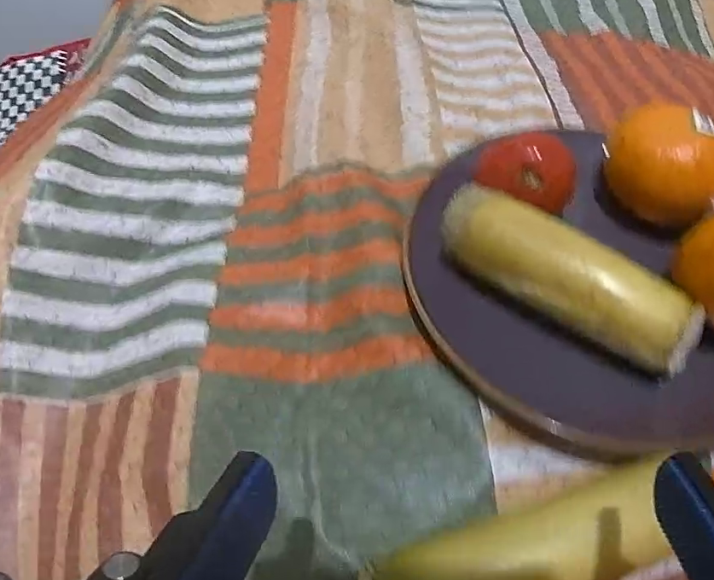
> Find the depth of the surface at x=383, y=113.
Estimated at 11.4 in.
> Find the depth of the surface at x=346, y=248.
Estimated at 9.3 in.
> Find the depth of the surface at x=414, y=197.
Estimated at 10.0 in.
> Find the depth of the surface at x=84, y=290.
Estimated at 9.4 in.
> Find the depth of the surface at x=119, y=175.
Estimated at 10.5 in.
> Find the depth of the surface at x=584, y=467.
Estimated at 6.7 in.
